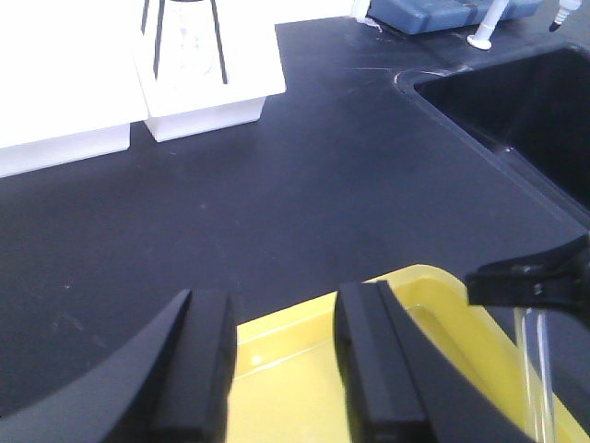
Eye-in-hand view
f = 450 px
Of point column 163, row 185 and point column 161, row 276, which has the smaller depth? Looking at point column 163, row 185 and point column 161, row 276, what sits nearer the lens is point column 161, row 276.
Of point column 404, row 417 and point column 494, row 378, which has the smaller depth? Looking at point column 404, row 417 and point column 494, row 378, what sits nearer the lens is point column 404, row 417.
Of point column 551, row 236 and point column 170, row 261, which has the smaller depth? Looking at point column 551, row 236 and point column 170, row 261, what sits nearer the lens is point column 170, row 261.
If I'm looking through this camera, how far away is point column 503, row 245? Relative to the camera, point column 503, row 245 sits at a depth of 484 mm.
